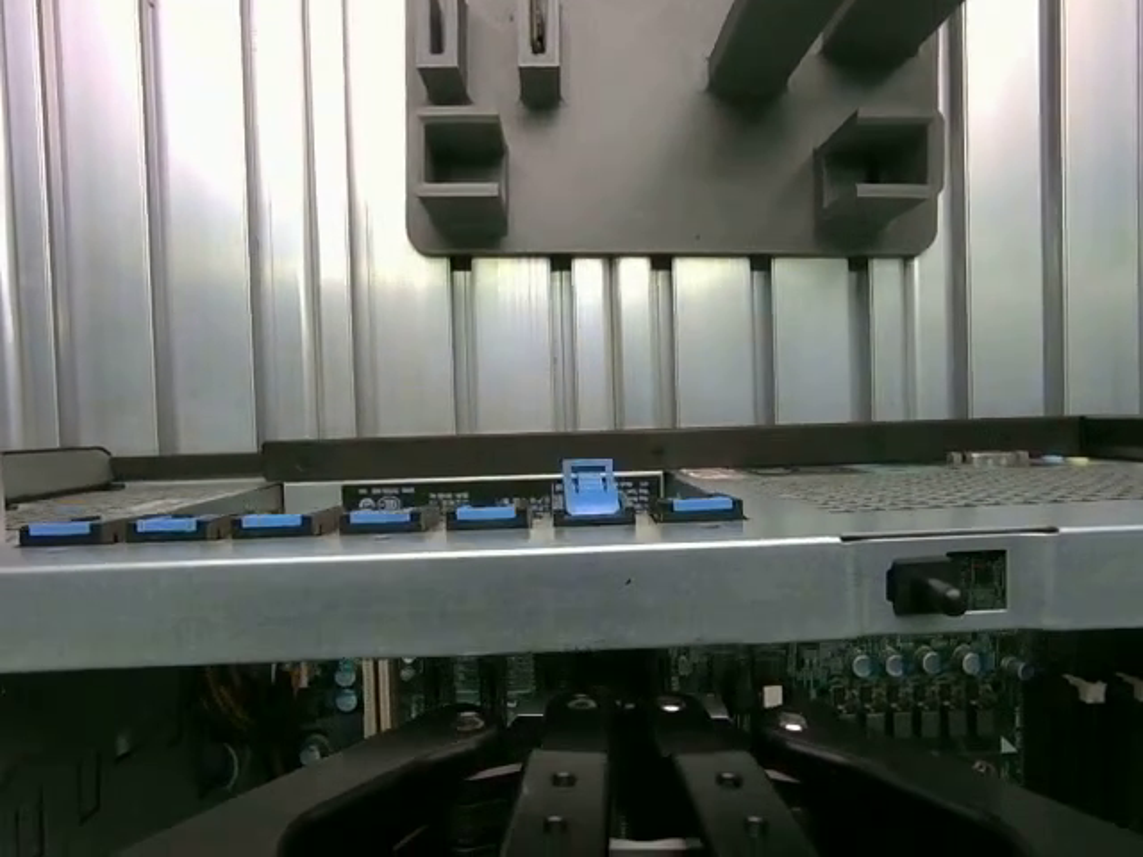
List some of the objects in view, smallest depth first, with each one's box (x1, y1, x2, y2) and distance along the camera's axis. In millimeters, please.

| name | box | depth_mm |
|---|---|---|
| metal server chassis | [0, 487, 1143, 671] | 113 |
| green circuit board | [950, 552, 1007, 611] | 114 |
| blue latch drive module | [18, 518, 125, 548] | 131 |
| blue latch drive module | [127, 514, 232, 543] | 132 |
| blue latch drive module | [339, 507, 439, 536] | 132 |
| blue latch drive module | [650, 495, 745, 523] | 134 |
| blue latch drive module | [446, 503, 532, 530] | 134 |
| blue latch drive module | [232, 507, 341, 539] | 136 |
| blue latch drive module | [554, 459, 634, 527] | 144 |
| green circuit board | [670, 634, 1029, 782] | 264 |
| gray plastic tool holder | [405, 0, 963, 257] | 275 |

